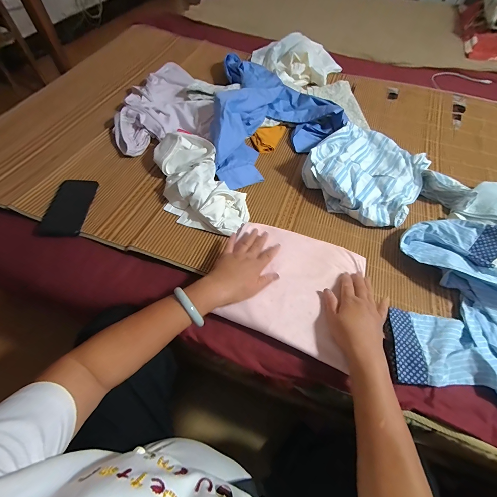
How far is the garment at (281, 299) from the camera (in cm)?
49.6
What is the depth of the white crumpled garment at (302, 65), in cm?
96.1
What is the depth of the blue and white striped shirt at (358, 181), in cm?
66.4
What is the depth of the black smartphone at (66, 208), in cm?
56.4
